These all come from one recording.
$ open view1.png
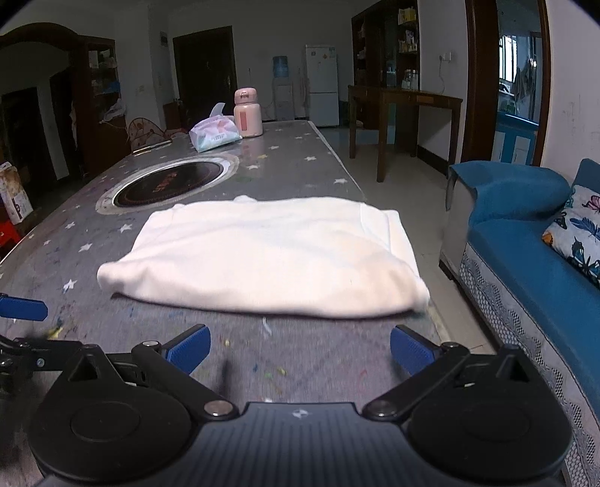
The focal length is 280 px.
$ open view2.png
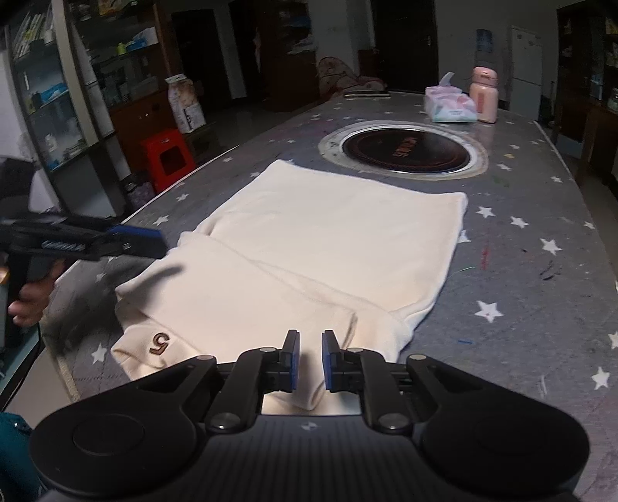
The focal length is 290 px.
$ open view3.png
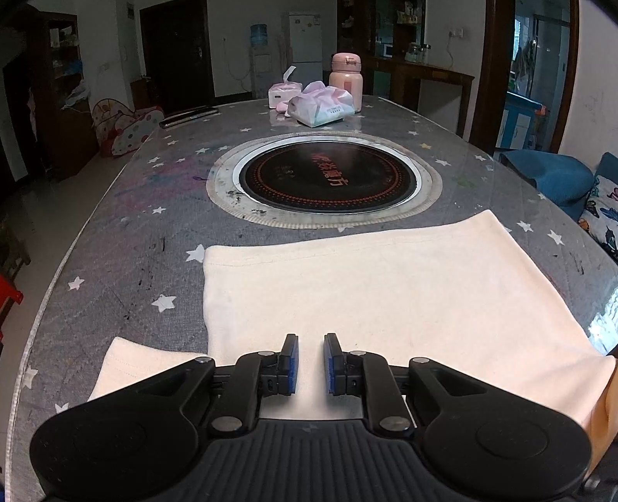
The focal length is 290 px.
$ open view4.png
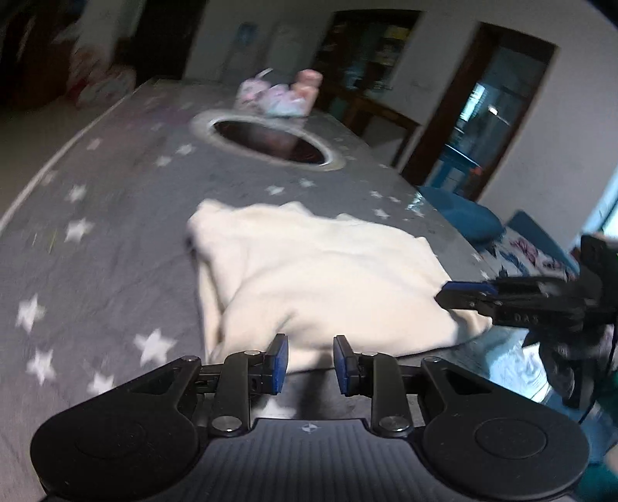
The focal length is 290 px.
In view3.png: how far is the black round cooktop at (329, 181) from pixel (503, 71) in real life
2.44 m
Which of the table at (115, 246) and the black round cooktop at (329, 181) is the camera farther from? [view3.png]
the black round cooktop
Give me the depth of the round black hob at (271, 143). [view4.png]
0.50 m
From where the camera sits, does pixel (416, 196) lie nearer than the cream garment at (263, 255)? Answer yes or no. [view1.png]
no
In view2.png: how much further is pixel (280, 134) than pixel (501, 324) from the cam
0.41 m
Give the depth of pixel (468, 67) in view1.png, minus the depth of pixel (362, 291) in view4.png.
1.30 m
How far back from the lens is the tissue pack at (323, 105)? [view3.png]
0.52 m
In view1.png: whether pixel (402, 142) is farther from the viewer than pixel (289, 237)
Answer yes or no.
yes
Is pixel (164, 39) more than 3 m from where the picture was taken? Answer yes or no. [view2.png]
no
